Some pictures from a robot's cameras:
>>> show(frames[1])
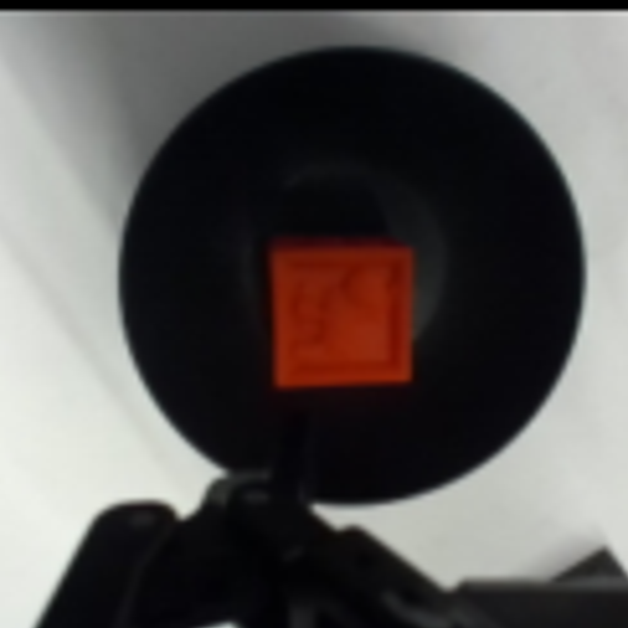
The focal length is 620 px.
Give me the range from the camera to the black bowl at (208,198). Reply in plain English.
The camera is 10 in from the black bowl at (208,198).

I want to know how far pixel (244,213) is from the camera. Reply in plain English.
The camera is 11 in from pixel (244,213).

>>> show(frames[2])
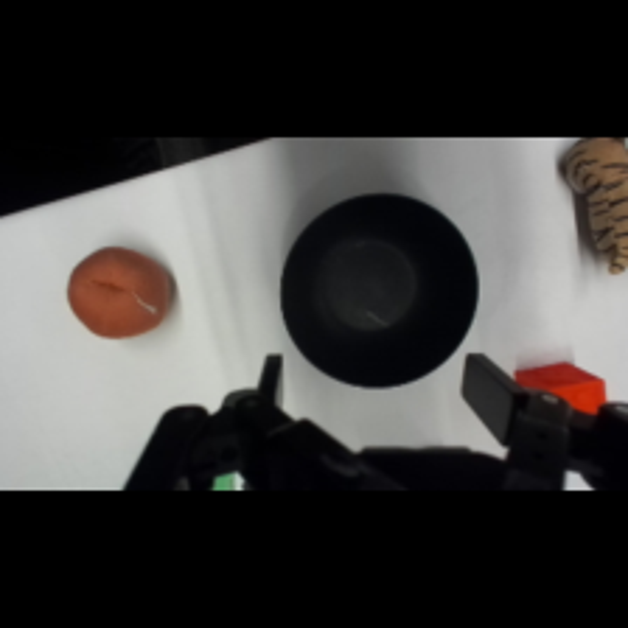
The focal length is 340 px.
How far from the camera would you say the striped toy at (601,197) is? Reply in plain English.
12 in.

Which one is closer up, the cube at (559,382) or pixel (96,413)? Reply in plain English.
The cube at (559,382), by the look of it.

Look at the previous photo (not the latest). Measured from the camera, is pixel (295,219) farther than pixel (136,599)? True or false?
true

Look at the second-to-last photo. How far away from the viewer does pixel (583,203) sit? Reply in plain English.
I'd say 11 in.

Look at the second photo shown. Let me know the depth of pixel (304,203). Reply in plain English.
Close to 14 in.

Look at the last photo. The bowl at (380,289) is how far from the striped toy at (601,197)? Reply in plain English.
It comes to 8 in.

